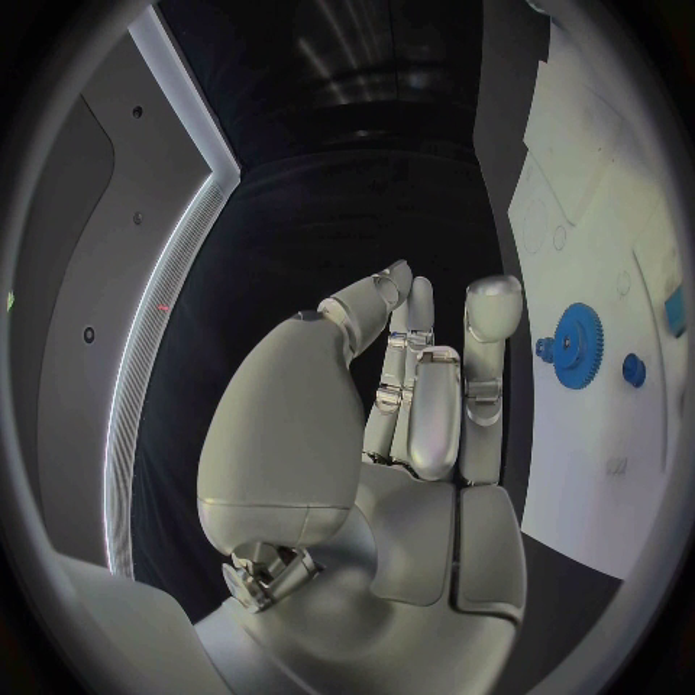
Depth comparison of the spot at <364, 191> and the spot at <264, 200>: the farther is the spot at <264, 200>.
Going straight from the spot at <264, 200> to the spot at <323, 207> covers 477 millimetres.
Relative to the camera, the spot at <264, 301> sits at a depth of 772 millimetres.
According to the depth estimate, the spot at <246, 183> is 1179 millimetres from the camera.
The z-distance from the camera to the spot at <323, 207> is 841 millimetres.
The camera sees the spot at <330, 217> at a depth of 808 millimetres.
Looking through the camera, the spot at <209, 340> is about 802 millimetres away.
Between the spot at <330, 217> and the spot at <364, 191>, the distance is 190 millimetres.
